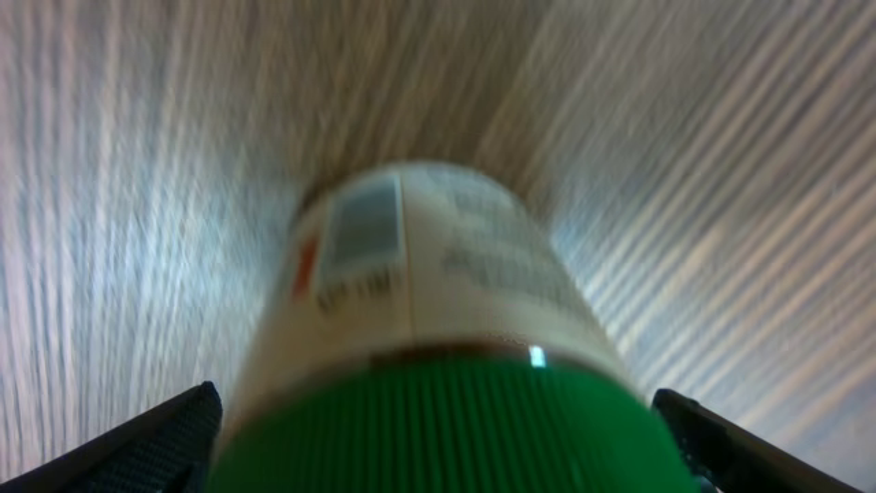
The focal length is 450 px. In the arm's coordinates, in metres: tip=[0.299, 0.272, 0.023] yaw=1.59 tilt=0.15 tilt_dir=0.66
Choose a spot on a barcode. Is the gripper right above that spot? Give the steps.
Barcode: pixel (363, 207)
Where the gripper would land: (422, 303)
Offset right in the picture ~ -0.012 m
Offset up in the picture ~ 0.040 m
Picture right, in the arm's axes = (cos(yaw), sin(yaw)) = (cos(1.59), sin(1.59)) = (-0.019, 1.000)
Picture up, in the arm's axes = (-sin(yaw), cos(yaw)) = (-1.000, -0.019)
Move = offset right * picture right + offset up * picture up = -0.012 * (-0.019, 1.000) + 0.040 * (-1.000, -0.019) = (-0.040, -0.013) m
Target = tip + move = (0.299, 0.272) + (-0.040, -0.013) = (0.259, 0.259) m
Length of the move = sqrt((-0.040)**2 + (-0.013)**2) = 0.042 m
Lined up (within 0.02 m)? 0.042 >= 0.02, so no
